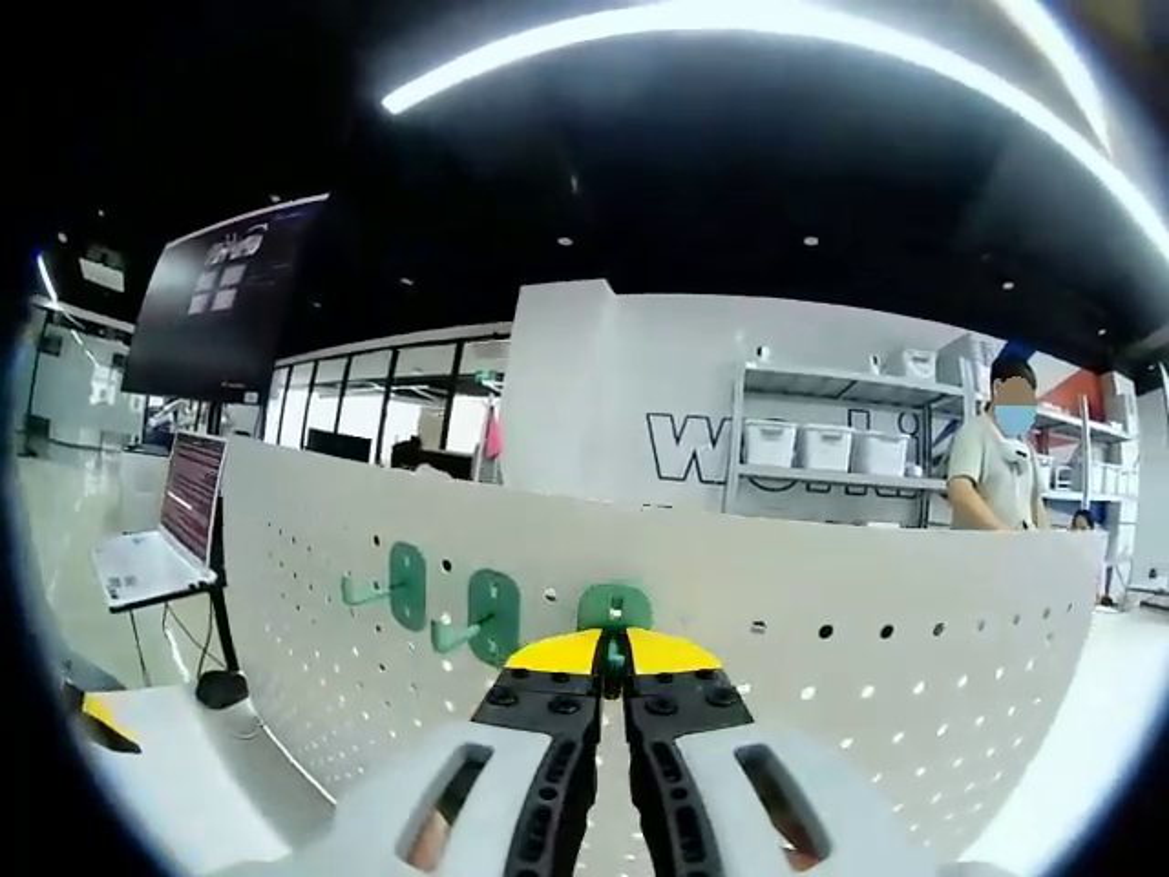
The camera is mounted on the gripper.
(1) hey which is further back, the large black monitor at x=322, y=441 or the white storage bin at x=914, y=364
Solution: The large black monitor.
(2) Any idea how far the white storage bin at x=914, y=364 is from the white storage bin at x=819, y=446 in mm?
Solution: Around 937 mm.
